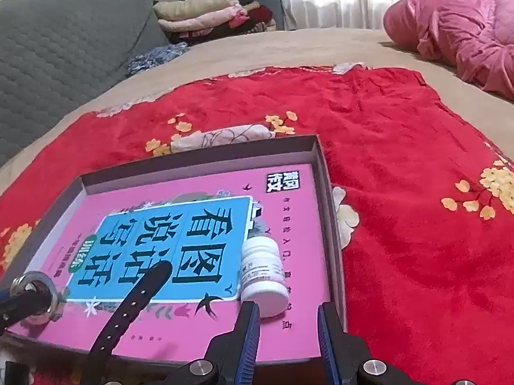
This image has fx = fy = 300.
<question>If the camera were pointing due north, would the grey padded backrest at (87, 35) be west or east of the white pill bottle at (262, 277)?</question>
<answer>west</answer>
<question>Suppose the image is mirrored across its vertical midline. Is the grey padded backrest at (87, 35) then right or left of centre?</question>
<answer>right</answer>
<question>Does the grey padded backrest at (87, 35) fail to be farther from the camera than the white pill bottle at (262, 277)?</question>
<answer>no</answer>
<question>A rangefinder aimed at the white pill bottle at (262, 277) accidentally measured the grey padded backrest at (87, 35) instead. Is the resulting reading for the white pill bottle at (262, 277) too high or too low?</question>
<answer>too high</answer>
